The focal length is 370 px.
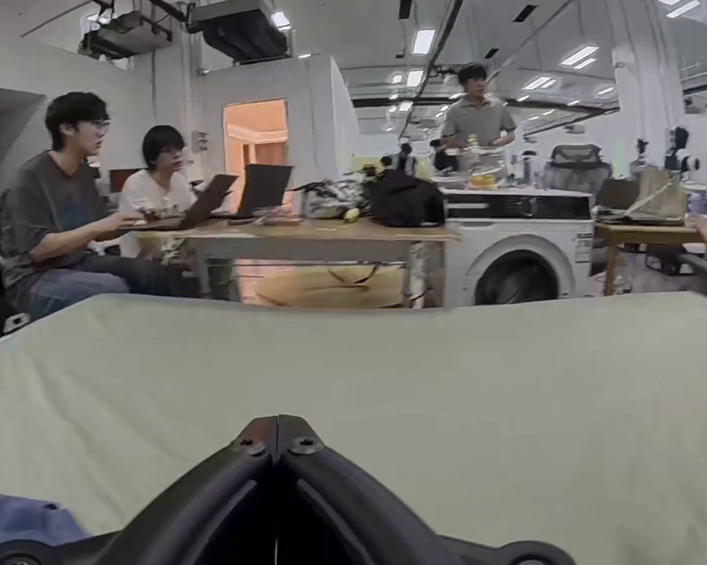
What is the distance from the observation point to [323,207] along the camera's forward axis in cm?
132.8

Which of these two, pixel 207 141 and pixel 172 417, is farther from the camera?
pixel 207 141

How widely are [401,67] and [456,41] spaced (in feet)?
4.842

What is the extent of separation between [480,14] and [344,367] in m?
9.127

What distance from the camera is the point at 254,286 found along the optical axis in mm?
1651

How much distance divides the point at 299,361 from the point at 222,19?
5.283 meters

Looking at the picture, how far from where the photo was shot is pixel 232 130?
594.1 cm

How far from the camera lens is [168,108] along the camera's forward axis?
5.059 metres

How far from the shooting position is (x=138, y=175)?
57.83 inches

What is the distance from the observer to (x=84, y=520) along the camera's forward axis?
0.244 meters

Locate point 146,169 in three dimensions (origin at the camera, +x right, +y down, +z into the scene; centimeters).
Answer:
(-98.8, -54.8, 153.6)

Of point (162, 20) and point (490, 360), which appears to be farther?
point (162, 20)

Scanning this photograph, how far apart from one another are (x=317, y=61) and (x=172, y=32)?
2537 millimetres

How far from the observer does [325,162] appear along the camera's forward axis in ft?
19.628

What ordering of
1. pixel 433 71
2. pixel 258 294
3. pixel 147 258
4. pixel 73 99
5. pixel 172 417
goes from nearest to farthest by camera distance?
pixel 172 417
pixel 73 99
pixel 147 258
pixel 258 294
pixel 433 71

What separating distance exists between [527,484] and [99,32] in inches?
246.57

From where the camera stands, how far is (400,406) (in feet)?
1.663

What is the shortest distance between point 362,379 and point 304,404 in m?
0.114

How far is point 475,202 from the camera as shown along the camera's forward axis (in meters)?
1.221

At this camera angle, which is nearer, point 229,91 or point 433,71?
point 229,91

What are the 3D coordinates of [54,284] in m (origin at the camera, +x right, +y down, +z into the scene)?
(-1.003, 0.025, 0.975)

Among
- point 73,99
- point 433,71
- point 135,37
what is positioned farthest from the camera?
point 433,71

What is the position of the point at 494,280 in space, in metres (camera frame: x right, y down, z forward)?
(0.519, -0.003, 1.311)
